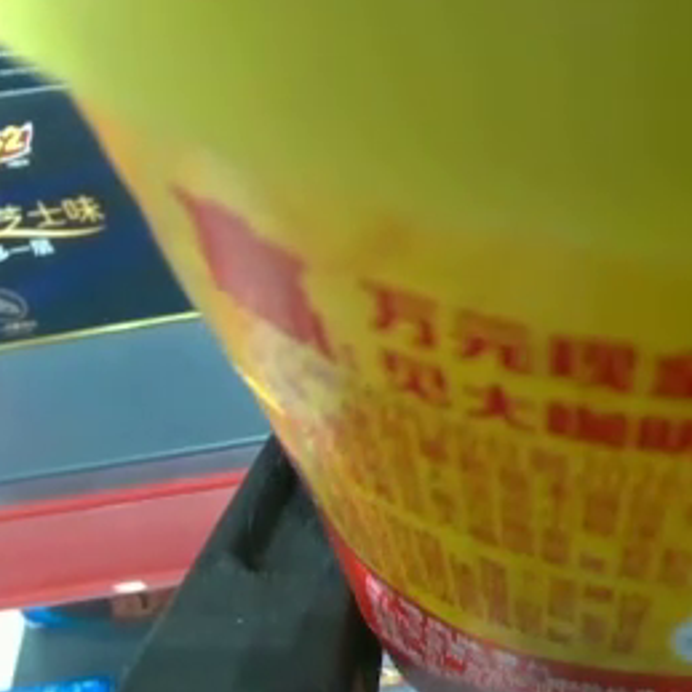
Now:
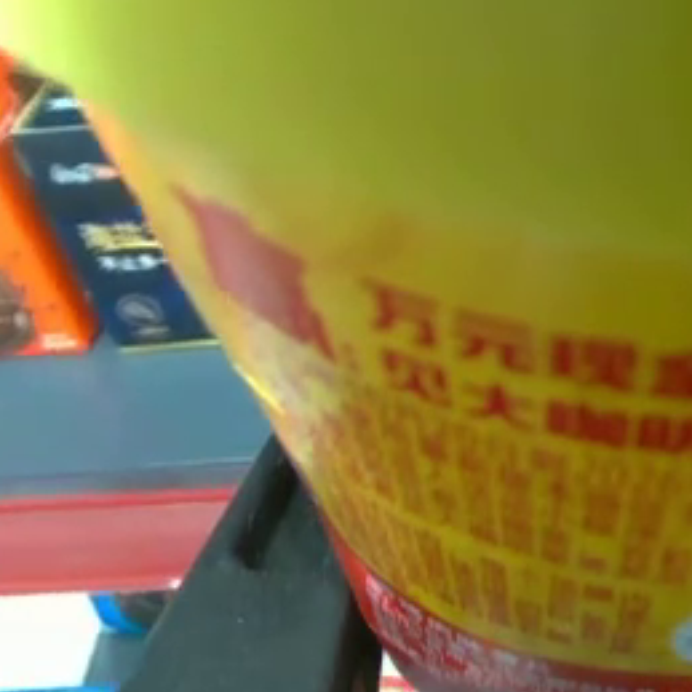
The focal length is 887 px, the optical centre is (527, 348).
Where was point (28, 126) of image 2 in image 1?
out of view
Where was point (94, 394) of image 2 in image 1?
out of view
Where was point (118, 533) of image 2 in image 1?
[3, 549]
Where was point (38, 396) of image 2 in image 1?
out of view
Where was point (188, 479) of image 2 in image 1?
[73, 485]
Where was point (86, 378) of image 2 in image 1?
out of view
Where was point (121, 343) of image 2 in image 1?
out of view
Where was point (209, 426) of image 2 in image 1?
[92, 424]
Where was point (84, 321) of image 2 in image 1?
out of view
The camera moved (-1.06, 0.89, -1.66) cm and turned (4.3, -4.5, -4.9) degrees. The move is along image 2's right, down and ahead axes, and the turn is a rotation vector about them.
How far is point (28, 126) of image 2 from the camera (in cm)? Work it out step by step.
Match in image 1: out of view, so can't triangulate
Depth by eye ≈ 29.5 cm
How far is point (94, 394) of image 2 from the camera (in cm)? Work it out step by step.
Match in image 1: out of view, so can't triangulate
Depth by eye ≈ 34.4 cm
